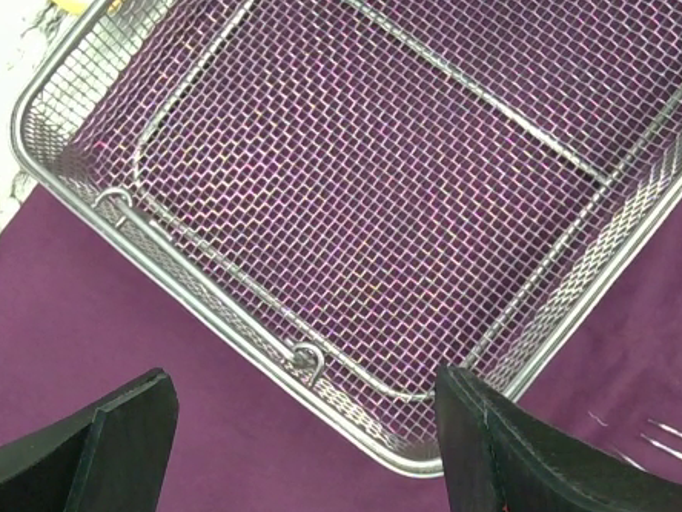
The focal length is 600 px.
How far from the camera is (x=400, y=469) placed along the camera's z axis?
0.758ft

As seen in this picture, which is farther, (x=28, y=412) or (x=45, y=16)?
(x=45, y=16)

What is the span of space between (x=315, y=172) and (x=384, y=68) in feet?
0.217

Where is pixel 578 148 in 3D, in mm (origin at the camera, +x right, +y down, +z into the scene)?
(119, -54, 308)

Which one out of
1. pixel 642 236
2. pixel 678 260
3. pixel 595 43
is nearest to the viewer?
pixel 642 236

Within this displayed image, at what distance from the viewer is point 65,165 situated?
0.981ft

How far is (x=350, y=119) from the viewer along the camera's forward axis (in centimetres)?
32.6

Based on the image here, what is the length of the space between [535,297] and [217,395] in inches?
6.71

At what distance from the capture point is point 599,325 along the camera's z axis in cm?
29.4

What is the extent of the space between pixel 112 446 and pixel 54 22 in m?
0.328

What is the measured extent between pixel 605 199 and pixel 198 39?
231 mm

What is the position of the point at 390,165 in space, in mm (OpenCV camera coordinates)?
(26, -46, 316)

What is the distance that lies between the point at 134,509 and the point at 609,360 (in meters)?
0.248

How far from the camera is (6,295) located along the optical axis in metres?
0.331

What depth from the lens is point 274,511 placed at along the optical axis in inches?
11.79

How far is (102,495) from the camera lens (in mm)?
96

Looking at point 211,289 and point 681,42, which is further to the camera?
point 681,42

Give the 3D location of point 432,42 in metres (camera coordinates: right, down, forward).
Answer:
(0.048, -0.112, 0.326)

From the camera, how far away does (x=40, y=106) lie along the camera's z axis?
286 millimetres

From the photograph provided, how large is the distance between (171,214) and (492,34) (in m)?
0.193

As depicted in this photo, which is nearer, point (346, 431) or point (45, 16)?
point (346, 431)

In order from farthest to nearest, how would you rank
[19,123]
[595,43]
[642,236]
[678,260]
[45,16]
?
[45,16], [595,43], [678,260], [19,123], [642,236]

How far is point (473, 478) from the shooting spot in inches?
4.28
